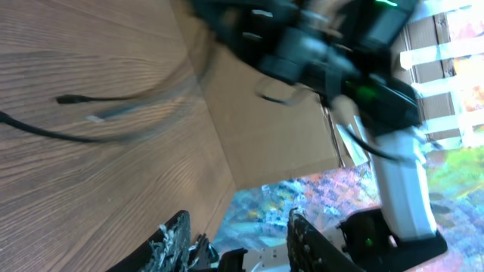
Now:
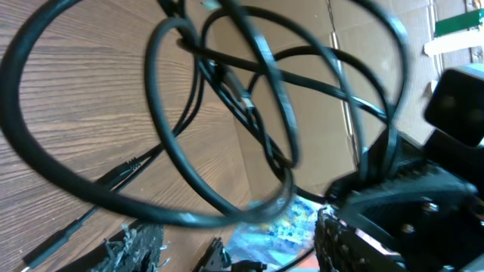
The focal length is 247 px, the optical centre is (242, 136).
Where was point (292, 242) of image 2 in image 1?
[281, 226]
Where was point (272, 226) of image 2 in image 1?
[260, 213]
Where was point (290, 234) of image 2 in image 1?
[278, 218]
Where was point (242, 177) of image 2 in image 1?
[224, 169]
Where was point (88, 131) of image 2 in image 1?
[34, 146]
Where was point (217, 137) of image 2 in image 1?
[192, 132]
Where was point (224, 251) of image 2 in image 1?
[211, 246]
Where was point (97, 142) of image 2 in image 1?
[48, 157]
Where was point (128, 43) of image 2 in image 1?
[75, 44]
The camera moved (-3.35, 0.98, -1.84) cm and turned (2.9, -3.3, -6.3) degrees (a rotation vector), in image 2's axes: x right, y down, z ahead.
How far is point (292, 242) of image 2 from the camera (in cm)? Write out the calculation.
In image 1: (281, 226)
Lens distortion: small
Corrected for the turn = (281, 226) rotated by (-2.9, 3.3, 6.3) degrees = (285, 246)
Disparity in x = 285 − 292 = -7 px, too small to triangulate
Estimated depth ≈ 108.8 cm
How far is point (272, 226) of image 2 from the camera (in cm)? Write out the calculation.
In image 1: (260, 213)
Lens distortion: small
Corrected for the turn = (260, 213) rotated by (-2.9, 3.3, 6.3) degrees = (265, 230)
Disparity in x = 265 − 272 = -7 px, too small to triangulate
Estimated depth ≈ 110.2 cm
